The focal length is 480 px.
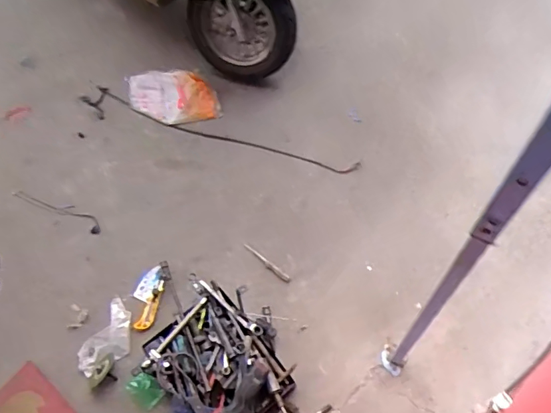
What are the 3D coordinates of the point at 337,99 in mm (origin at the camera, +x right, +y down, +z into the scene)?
(200, -341, 1529)

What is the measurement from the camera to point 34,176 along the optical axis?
1.308 meters

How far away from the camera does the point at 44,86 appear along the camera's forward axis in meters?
1.327

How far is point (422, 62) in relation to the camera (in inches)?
64.57

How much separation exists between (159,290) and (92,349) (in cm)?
21.4

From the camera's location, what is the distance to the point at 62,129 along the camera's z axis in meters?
1.353

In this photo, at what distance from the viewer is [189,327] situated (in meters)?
1.186

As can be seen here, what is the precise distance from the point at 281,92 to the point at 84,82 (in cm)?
59.2

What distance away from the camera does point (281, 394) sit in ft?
3.763

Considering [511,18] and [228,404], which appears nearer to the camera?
[228,404]

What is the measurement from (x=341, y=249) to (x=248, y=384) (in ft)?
1.555

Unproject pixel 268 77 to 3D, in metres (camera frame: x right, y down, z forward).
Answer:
(-0.023, -0.408, 1.509)

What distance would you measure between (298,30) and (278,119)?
269mm

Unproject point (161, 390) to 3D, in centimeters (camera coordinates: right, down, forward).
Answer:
(-27.7, 44.7, 115.9)

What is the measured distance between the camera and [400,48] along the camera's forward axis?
1600mm

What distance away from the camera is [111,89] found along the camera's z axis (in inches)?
55.73

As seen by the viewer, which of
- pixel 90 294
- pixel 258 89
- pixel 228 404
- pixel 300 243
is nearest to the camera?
pixel 228 404

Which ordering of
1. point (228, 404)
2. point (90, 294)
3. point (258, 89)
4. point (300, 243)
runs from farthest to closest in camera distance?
point (258, 89)
point (300, 243)
point (90, 294)
point (228, 404)

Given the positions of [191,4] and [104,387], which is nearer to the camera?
[104,387]

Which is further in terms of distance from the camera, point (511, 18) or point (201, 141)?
point (511, 18)

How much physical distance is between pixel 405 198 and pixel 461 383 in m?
0.537

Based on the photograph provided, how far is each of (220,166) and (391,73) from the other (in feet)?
2.274

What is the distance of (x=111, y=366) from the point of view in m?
1.170
